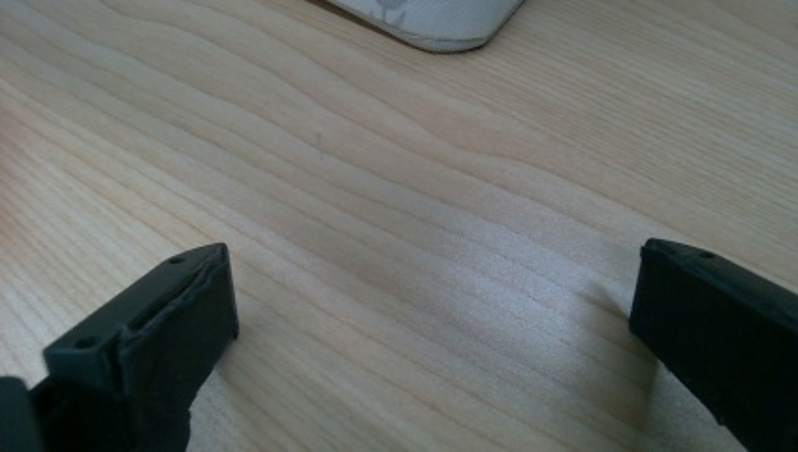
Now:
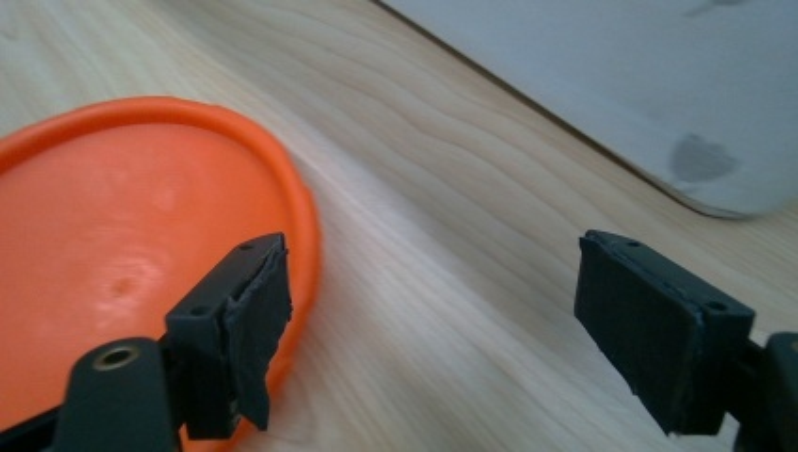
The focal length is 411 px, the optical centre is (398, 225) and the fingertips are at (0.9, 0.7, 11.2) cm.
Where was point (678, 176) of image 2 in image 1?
[381, 4]
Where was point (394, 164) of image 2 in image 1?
[83, 51]
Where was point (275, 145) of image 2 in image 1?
out of view
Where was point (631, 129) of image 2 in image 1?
out of view
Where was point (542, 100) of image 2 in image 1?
out of view
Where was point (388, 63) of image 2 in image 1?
out of view
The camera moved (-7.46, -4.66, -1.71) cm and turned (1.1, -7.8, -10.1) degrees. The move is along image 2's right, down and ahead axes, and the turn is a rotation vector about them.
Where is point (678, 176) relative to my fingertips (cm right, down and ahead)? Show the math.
Same point in image 1: (381, 4)
Lens distortion: small
With the camera's turn undone = (381, 4) rotated by (-1.1, 7.8, 10.1) degrees = (475, 17)
Shift in x = 475 - 678 = -203 px
Pixels from centre = 475 - 398 = 77 px
Depth = (focal length * move right - pixels from centre * move ahead) / shift = (411 * (-7.46) - 77 * (-1.71)) / (-203) = (-3066.06 - (-131.67)) / (-203) = -2934.39 / (-203) = 14.5 cm
Right of the camera = (x - centre x) * depth / focal length = (678 - 398) * 14.5 / 411 = 9.9 cm
Down from the camera = (y - centre y) * depth / focal length = (176 - 225) * 14.5 / 411 = -1.7 cm
Offset = (right, down, depth) - fingertips = (9.9, -1.7, 14.5) - (0.9, 0.7, 11.2) = (9.0, -2.4, 3.3) cm
Would the fingertips close on that exact spot? no
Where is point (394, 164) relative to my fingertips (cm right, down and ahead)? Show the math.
Same point in image 1: (83, 51)
Lens distortion: small
With the camera's turn undone = (83, 51) rotated by (-1.1, 7.8, 10.1) degrees = (196, 31)
Shift in x = 196 - 394 = -198 px
Pixels from centre = 196 - 398 = -202 px
Depth = (focal length * move right - pixels from centre * move ahead) / shift = (411 * (-7.46) - (-202) * (-1.71)) / (-198) = (-3066.06 - 345.42) / (-198) = -3411.48 / (-198) = 17.2 cm
Right of the camera = (x - centre x) * depth / focal length = (394 - 398) * 17.2 / 411 = -0.2 cm
Down from the camera = (y - centre y) * depth / focal length = (164 - 225) * 17.2 / 411 = -2.6 cm
Offset = (right, down, depth) - fingertips = (-0.2, -2.6, 17.2) - (0.9, 0.7, 11.2) = (-1.1, -3.3, 6.0) cm
Would the fingertips close on that exact spot? no
